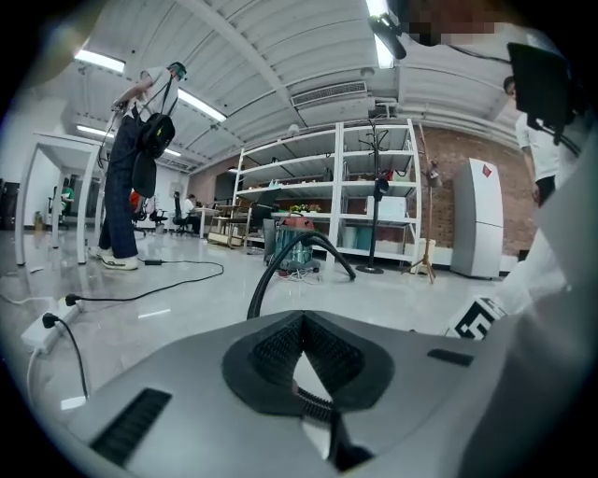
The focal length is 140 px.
the coat stand at pixel [374, 230] observed depth: 1.4 m
pixel [214, 166] → the coat stand at pixel [374, 230] length: 5.5 m
pixel [269, 189] camera range: 2.2 m
viewer distance to pixel [230, 246]: 2.0 m
pixel [333, 296] z-depth: 0.7 m
depth reading for pixel [214, 166]: 4.3 m
